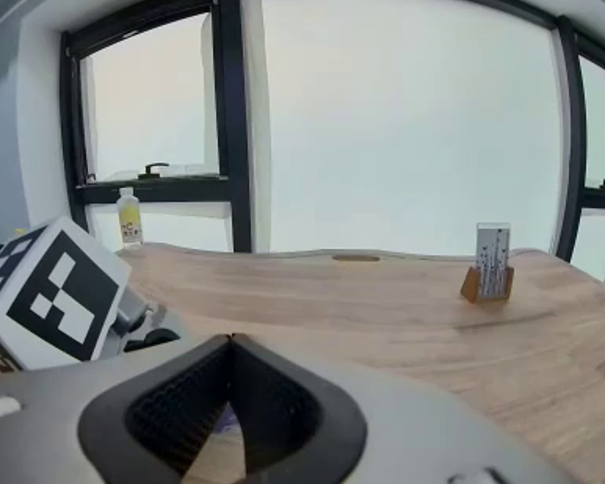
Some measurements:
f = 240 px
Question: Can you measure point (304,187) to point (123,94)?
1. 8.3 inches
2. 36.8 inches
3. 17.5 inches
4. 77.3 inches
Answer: 2

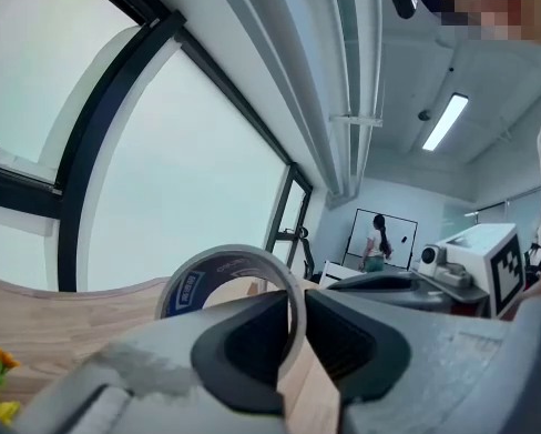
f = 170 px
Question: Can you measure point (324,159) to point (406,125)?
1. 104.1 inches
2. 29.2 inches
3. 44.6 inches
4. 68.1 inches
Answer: 4

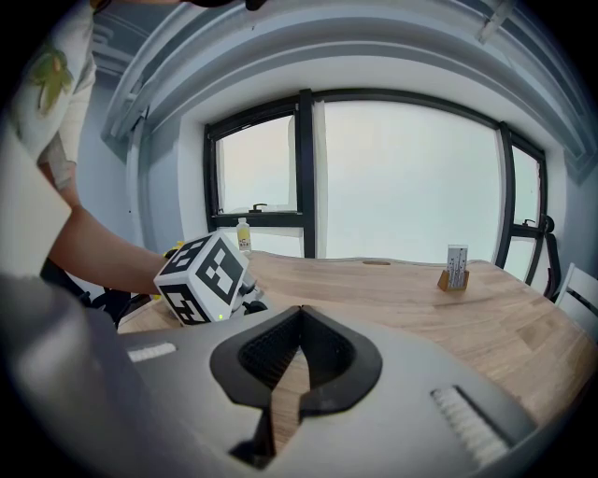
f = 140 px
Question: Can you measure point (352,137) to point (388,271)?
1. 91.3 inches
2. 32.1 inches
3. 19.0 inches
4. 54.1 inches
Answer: 2

